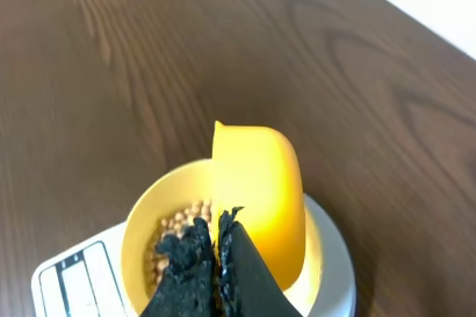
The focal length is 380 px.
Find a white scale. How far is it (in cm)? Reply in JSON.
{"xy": [81, 303], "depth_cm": 27.0}
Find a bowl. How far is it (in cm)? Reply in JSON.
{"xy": [185, 187], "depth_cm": 26.5}
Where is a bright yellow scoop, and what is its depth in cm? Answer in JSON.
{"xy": [257, 168], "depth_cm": 12.2}
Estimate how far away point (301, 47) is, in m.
0.439
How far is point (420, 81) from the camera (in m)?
0.394
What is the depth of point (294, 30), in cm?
45.9
